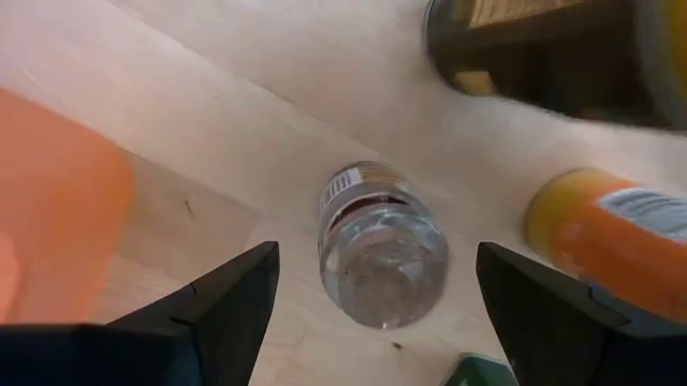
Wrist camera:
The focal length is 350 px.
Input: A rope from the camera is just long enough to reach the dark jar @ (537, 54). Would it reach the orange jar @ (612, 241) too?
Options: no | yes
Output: no
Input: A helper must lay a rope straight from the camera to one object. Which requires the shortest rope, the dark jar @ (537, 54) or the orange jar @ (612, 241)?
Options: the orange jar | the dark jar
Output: the dark jar
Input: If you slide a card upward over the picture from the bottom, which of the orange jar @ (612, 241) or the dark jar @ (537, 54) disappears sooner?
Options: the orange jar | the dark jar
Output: the orange jar
